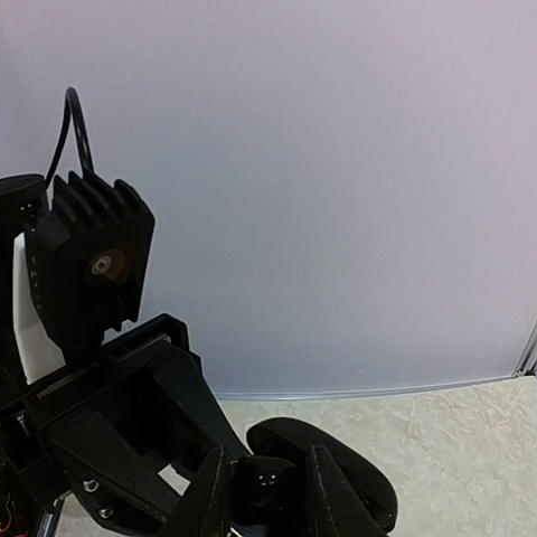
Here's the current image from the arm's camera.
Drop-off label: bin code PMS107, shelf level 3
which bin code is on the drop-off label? The bin code is PMS107.
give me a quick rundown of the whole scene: A black robotic gripper comes in from the lower left, with a small finned camera unit mounted on it. Its fingers are at a dark, rounded object near the bottom of the frame. Behind it are a plain pale wall panel and a cream textured surface.
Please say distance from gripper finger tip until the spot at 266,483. 11 mm
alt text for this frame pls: Black gripper at a dark rounded object over a cream textured surface, with a plain pale panel behind.
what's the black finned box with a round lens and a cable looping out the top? a small camera module
